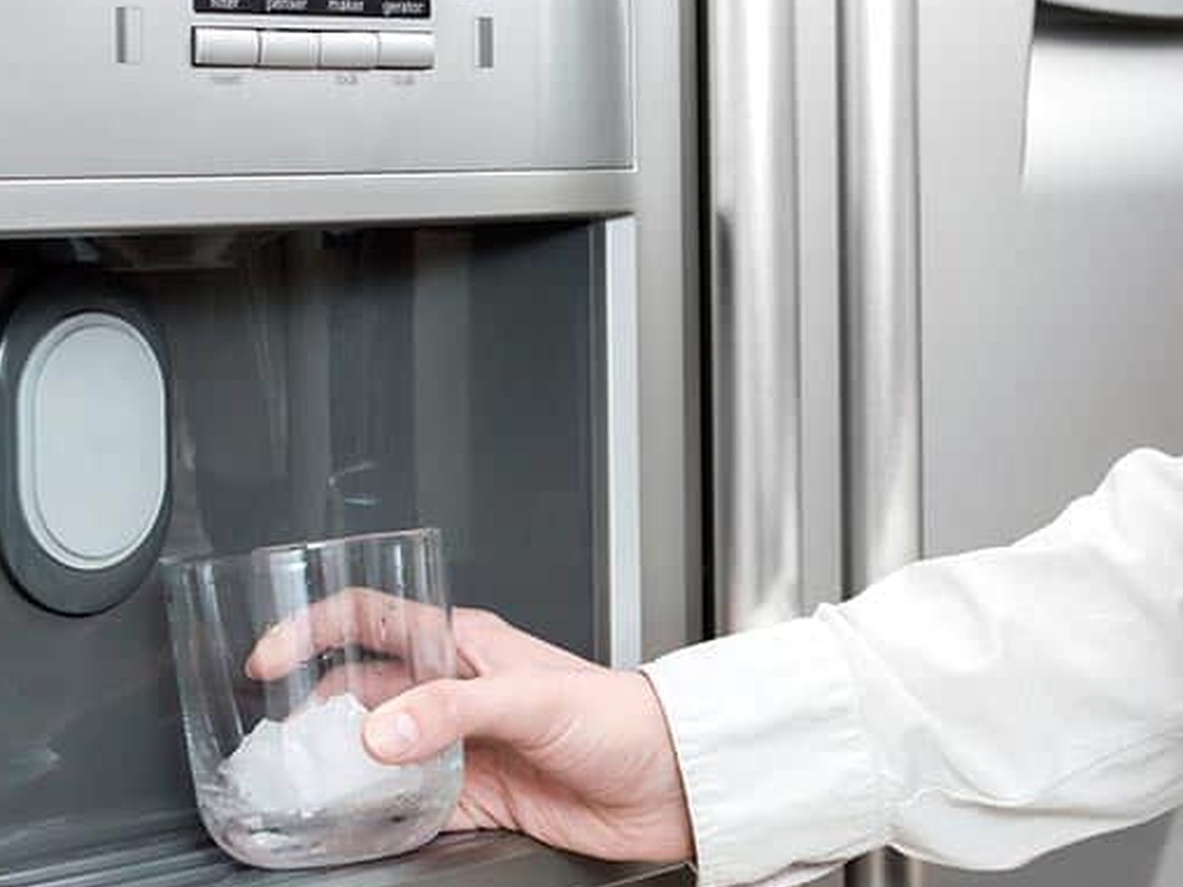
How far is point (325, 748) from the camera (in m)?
0.88
